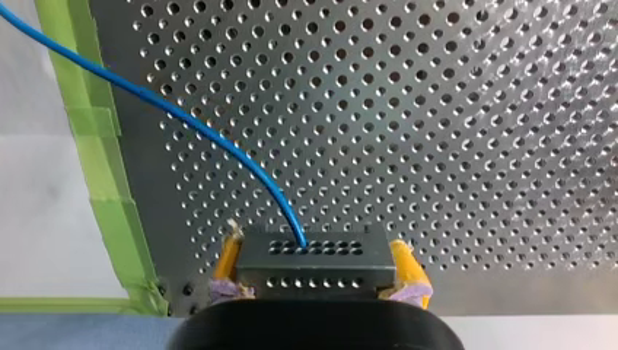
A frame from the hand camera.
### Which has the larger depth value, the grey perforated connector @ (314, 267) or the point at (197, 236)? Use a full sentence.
Ranking the grey perforated connector @ (314, 267) and the point at (197, 236) by depth, the farther comes out as the point at (197, 236).

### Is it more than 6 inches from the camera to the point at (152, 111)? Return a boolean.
True

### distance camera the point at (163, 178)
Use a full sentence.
The point at (163, 178) lies at roughly 15.6 inches from the camera.

